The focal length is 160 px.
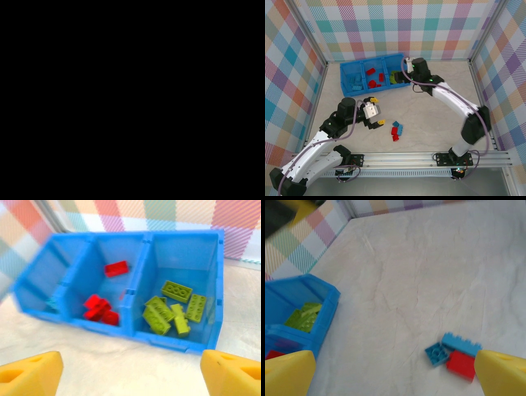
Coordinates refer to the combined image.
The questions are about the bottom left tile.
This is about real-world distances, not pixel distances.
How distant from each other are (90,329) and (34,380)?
0.995ft

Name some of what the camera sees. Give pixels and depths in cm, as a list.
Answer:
- tray [163,341]: 29.1 cm
- green legos [173,308]: 34.1 cm
- red legos [100,310]: 38.5 cm

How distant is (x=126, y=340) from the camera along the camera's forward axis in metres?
0.366

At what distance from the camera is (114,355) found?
0.354 m

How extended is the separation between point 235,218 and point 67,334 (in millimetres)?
478

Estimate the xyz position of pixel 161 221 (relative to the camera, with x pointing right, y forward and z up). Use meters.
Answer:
(0.092, 0.442, 0.214)

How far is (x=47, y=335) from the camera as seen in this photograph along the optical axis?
42.5 centimetres

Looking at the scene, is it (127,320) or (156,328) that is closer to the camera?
(127,320)

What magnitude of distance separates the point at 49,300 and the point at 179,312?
0.377m

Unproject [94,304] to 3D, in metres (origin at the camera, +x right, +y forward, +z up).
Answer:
(-0.078, 0.366, -0.013)

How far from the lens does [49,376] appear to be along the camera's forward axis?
7.9cm

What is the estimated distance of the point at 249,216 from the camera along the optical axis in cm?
33.4

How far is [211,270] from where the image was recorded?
0.347 meters

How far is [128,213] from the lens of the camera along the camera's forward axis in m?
0.474

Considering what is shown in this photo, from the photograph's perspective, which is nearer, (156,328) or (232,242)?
(156,328)

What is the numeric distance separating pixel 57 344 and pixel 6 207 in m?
0.498

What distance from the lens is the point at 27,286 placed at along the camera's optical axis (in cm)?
41.6

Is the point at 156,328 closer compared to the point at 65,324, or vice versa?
the point at 156,328
